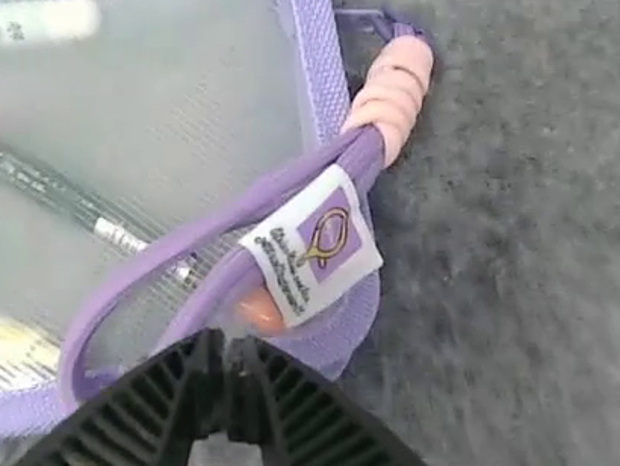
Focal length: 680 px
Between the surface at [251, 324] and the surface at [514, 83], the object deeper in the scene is the surface at [514, 83].
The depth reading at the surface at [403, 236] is 7.4 in.
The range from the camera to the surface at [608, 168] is 7.6 in.
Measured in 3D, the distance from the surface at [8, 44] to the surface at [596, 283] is 7.3 in.
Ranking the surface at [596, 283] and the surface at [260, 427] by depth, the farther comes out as the surface at [596, 283].
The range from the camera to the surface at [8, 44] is 8.2 in.
